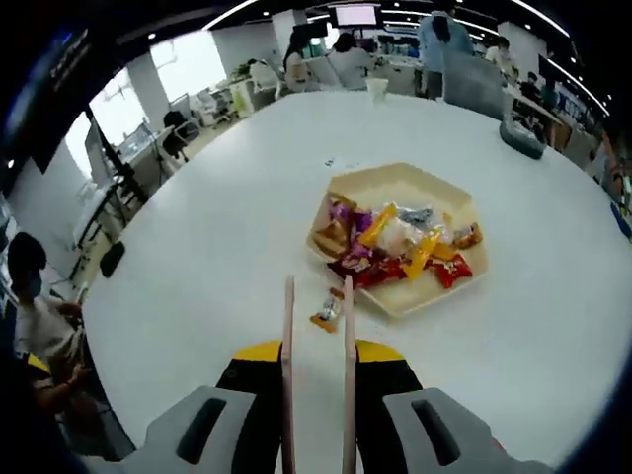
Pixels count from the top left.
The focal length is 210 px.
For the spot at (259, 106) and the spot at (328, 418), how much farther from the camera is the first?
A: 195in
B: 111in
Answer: B: 111in
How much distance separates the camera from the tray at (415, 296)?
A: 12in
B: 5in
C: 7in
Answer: C: 7in
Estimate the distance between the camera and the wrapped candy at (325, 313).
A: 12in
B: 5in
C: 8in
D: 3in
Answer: C: 8in
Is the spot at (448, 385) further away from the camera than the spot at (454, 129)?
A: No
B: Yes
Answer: A: No
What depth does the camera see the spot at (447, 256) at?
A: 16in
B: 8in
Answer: B: 8in
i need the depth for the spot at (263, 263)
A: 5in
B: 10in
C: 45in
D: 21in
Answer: B: 10in
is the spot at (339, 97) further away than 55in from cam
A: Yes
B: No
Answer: B: No
